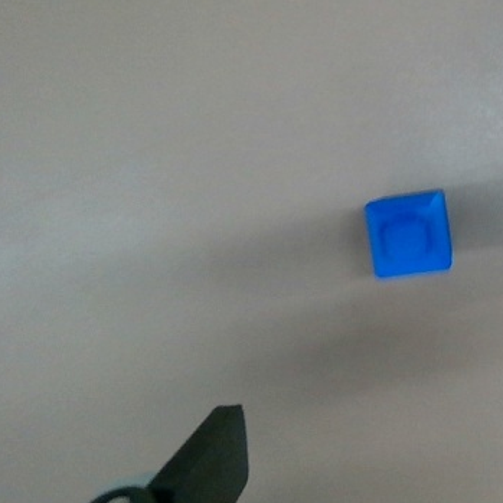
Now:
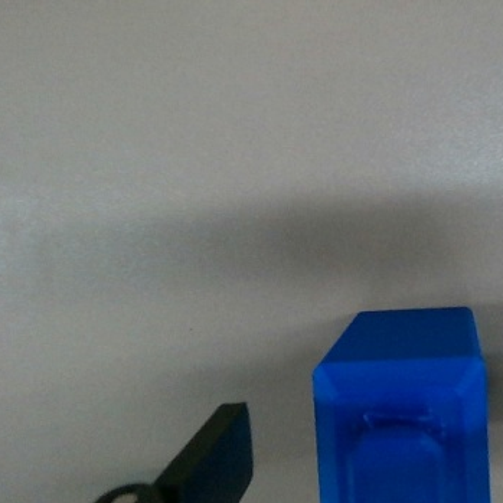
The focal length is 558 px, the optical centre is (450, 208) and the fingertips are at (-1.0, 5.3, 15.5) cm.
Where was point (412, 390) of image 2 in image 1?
[410, 209]
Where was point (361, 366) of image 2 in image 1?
[384, 199]
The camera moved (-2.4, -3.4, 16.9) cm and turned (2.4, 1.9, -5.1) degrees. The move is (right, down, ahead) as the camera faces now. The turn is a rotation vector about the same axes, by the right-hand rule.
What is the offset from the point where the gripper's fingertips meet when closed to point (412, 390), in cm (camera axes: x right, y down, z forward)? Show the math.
In image 1: (410, 209)
Lens distortion: small
Corrected for the turn = (410, 209) rotated by (-2.4, -1.9, 5.1) degrees = (390, 228)
Disparity in y = 228 - 390 = -162 px
Pixels from centre = 228 - 208 = 20 px
Depth = (focal length × move down - pixels from centre × move ahead) / disparity = (558 × (-3.4) - 20 × 16.9) / (-162) = (-1897.2 - 338) / (-162) = -2235.2 / (-162) = 13.8 cm
Right of the camera = (x - centre x) × depth / focal length = (412 - 450) × 13.8 / 558 = -0.9 cm
Down from the camera = (y - centre y) × depth / focal length = (390 - 208) × 13.8 / 558 = 4.5 cm
Offset = (right, down, depth) - fingertips = (-0.9, 4.5, 13.8) - (-1.0, 5.3, 15.5) = (0.1, -0.8, -1.7) cm
Would the fingertips close on that exact spot? maybe
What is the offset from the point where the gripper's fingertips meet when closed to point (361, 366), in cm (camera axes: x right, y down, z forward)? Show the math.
In image 1: (384, 199)
Lens distortion: small
Corrected for the turn = (384, 199) rotated by (-2.4, -1.9, 5.1) degrees = (365, 216)
Disparity in y = 216 - 366 = -150 px
Pixels from centre = 216 - 208 = 8 px
Depth = (focal length × move down - pixels from centre × move ahead) / disparity = (558 × (-3.4) - 8 × 16.9) / (-150) = (-1897.2 - 135.2) / (-150) = -2032.4 / (-150) = 13.5 cm
Right of the camera = (x - centre x) × depth / focal length = (361 - 450) × 13.5 / 558 = -2.2 cm
Down from the camera = (y - centre y) × depth / focal length = (366 - 208) × 13.5 / 558 = 3.8 cm
Offset = (right, down, depth) - fingertips = (-2.2, 3.8, 13.5) - (-1.0, 5.3, 15.5) = (-1.2, -1.5, -2.0) cm
Would the fingertips close on that exact spot? maybe
